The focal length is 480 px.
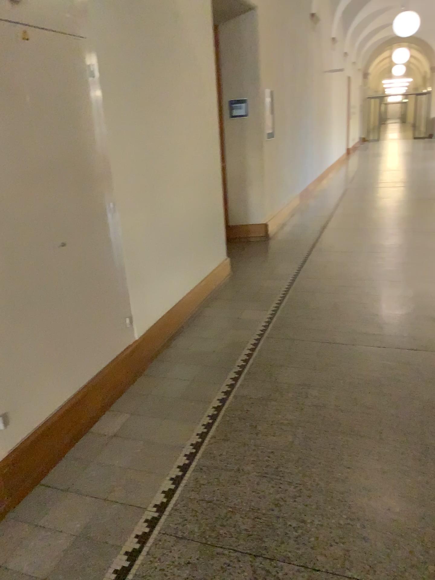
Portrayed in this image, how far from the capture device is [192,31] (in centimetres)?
362

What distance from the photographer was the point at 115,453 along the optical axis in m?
2.32

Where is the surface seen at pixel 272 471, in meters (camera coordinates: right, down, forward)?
(0.25, 0.84, 2.15)

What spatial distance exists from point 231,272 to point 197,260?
1.03 meters

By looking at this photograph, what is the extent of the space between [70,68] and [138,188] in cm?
84

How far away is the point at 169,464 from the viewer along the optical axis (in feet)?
7.27

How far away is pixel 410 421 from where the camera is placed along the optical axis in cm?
242

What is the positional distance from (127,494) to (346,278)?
3101 millimetres

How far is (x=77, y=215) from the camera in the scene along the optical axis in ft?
7.86

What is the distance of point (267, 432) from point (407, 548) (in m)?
0.85

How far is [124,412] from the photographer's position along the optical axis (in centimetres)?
266

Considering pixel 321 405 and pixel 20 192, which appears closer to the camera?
pixel 20 192

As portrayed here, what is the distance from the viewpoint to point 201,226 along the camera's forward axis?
13.1 feet

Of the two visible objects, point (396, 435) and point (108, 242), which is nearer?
point (396, 435)

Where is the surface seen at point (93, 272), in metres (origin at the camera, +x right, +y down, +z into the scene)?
(-0.66, -0.06, 2.56)

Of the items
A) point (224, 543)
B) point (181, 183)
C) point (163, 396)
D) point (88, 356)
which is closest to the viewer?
point (224, 543)

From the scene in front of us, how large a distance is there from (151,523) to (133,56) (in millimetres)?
2464

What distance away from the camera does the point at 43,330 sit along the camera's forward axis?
86.7 inches

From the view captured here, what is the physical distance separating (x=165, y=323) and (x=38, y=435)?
135 centimetres

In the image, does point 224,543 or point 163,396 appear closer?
point 224,543

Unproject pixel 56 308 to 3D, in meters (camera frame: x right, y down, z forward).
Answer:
(-0.76, 0.12, 2.29)

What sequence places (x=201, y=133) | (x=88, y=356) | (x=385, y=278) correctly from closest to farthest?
(x=88, y=356)
(x=201, y=133)
(x=385, y=278)

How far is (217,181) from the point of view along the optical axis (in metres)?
4.30
